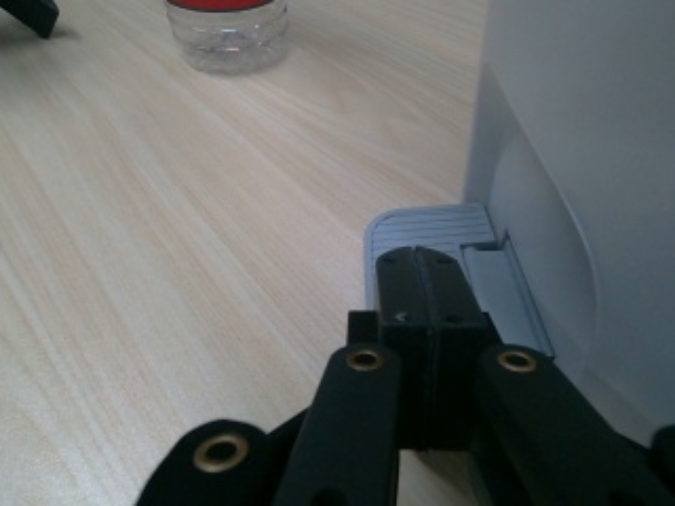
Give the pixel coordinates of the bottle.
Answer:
(228, 32)
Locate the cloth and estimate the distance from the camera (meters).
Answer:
Not in frame.
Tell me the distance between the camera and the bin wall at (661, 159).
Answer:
0.050m.
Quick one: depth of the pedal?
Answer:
0.119m.
